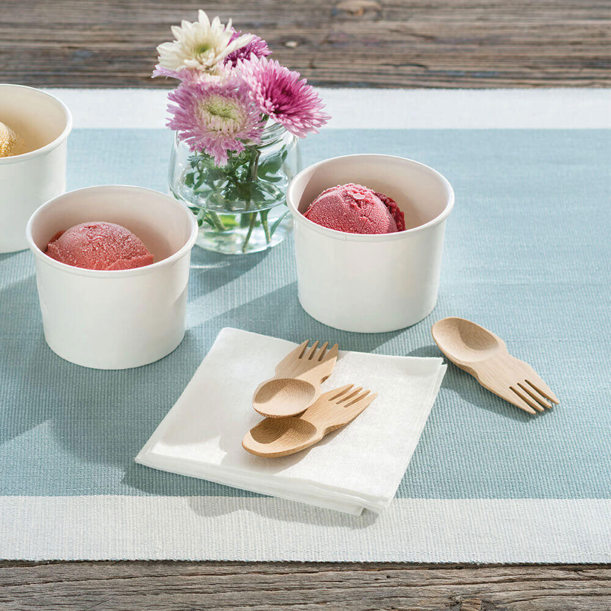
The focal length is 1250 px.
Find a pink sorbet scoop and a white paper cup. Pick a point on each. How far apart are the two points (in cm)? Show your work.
Pink sorbet scoop: at (99, 247), depth ≈ 70.4 cm
White paper cup: at (118, 295), depth ≈ 67.6 cm
Difference in the image plane ≈ 3.1 cm
Depth difference = 70.4 - 67.6 = 2.8 cm
Straight-line distance = √(difference in the image plane² + depth difference²) = √(3.1² + 2.8²) = 4.2 cm
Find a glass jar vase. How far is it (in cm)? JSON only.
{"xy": [239, 192], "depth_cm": 76.1}
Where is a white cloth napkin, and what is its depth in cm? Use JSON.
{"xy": [314, 470], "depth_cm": 63.5}
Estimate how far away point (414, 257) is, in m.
0.716
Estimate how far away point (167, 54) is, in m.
0.701
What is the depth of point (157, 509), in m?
0.625
